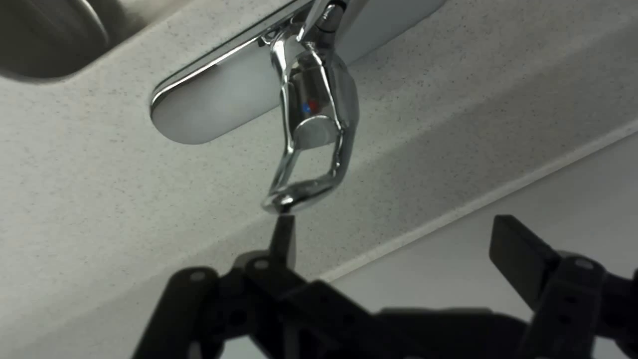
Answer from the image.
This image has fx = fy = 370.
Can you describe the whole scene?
A shiny chrome faucet with a looped lever handle sits on a long rounded metal base plate, on a light speckled counter. Part of a metal sink basin shows in the upper left corner, and a plain pale surface lies beyond the counter's edge at the lower right. Black gripper parts reach in along the bottom of the view.
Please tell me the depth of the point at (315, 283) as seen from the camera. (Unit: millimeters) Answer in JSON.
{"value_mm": 99}
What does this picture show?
A robot gripper's dark fingers are near a chrome faucet mounted on a pale speckled countertop beside a metal sink.
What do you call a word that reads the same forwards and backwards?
A palindrome
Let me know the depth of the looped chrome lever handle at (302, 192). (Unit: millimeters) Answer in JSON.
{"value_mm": 130}
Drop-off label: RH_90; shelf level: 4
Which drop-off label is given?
RH_90
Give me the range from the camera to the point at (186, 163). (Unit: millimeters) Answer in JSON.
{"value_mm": 325}
